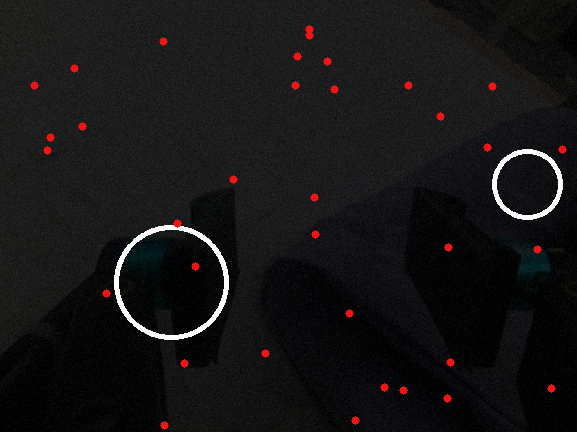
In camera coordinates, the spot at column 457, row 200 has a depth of 96 mm.
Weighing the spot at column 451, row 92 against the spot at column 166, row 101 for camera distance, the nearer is the spot at column 166, row 101.
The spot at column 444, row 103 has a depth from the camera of 263 mm.
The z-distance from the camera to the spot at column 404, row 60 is 285 mm.
